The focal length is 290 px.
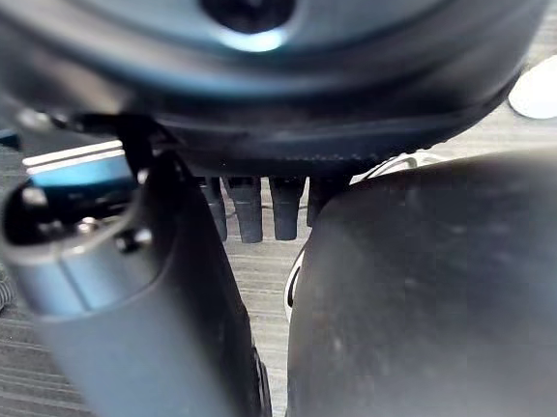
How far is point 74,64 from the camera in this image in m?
0.05

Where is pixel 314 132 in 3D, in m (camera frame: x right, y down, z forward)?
(0.008, -0.016, 0.062)

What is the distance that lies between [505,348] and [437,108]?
4.6 cm

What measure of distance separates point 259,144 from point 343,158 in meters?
0.02

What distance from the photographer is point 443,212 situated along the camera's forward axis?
0.06 metres

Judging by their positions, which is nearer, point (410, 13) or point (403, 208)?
point (410, 13)

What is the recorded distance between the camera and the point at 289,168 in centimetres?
8.0

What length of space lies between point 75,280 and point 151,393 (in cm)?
2.6

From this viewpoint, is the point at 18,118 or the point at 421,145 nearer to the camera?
the point at 18,118

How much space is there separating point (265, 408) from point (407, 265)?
0.199 ft

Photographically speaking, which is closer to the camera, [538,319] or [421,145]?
[538,319]

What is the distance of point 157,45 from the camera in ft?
0.15

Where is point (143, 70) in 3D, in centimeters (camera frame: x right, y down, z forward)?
(-2.2, -2.2, 4.8)

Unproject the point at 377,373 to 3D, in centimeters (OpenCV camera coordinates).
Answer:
(1.9, 3.1, 5.4)

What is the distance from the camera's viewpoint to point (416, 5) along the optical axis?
45 mm

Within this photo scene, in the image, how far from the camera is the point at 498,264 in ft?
0.17

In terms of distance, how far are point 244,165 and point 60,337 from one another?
50mm

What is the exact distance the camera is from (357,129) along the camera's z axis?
2.46 inches

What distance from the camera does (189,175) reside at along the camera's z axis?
0.213 feet

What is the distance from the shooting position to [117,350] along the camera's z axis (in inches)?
1.95
